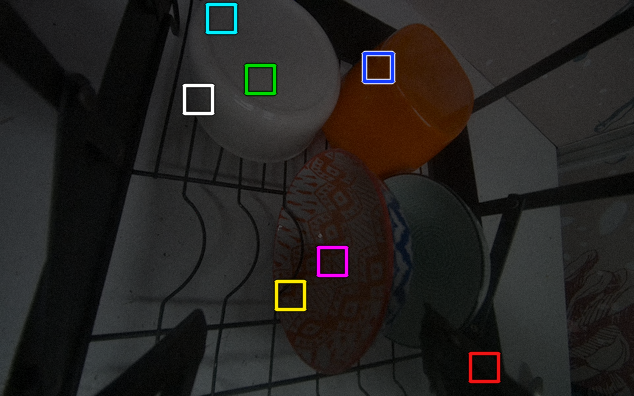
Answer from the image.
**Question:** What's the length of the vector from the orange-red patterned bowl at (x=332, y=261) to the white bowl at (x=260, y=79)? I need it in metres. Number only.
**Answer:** 0.121

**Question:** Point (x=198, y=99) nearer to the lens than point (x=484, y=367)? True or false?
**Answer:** False

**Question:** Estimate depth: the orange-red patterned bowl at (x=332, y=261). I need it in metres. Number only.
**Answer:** 0.156

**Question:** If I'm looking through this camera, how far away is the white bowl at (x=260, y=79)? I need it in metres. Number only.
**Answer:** 0.138

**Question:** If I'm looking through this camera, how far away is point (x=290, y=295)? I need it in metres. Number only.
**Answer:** 0.164

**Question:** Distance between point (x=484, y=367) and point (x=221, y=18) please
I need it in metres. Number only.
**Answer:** 0.195

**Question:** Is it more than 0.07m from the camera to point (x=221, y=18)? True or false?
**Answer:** True

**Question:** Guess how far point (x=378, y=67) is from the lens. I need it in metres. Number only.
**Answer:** 0.159

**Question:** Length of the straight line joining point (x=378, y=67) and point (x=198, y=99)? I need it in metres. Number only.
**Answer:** 0.124

